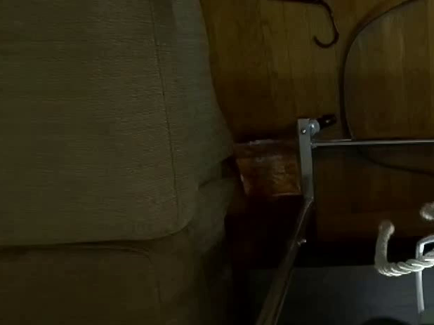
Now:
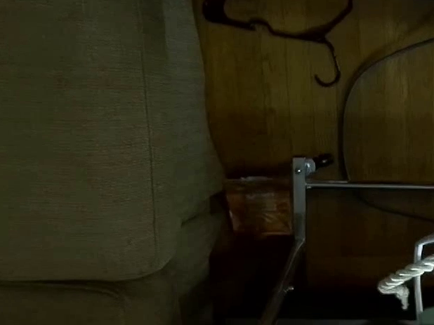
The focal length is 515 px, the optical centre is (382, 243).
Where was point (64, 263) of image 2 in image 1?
[96, 225]
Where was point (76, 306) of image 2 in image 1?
[111, 264]
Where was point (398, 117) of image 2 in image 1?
[396, 74]
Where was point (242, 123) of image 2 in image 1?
[246, 88]
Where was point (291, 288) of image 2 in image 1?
[303, 240]
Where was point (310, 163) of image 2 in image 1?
[314, 123]
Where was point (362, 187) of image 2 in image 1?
[364, 143]
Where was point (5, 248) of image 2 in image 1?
[42, 213]
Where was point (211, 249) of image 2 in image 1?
[226, 211]
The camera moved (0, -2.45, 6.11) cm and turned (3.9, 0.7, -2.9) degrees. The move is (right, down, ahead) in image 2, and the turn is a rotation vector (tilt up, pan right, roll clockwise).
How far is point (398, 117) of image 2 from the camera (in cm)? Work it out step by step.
Match in image 1: (396, 74)
Lens distortion: small
Without the rotation = (396, 74) rotated by (-3.9, -0.7, 2.9) degrees = (397, 113)
Shift in y = 113 - 117 = -4 px, too small to triangulate
Estimated depth ≈ 112.7 cm
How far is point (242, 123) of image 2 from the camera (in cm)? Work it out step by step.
Match in image 1: (246, 88)
Lens distortion: small
Without the rotation = (246, 88) rotated by (-3.9, -0.7, 2.9) degrees = (249, 118)
Shift in x = 249 - 242 = 7 px, too small to triangulate
Estimated depth ≈ 112.2 cm
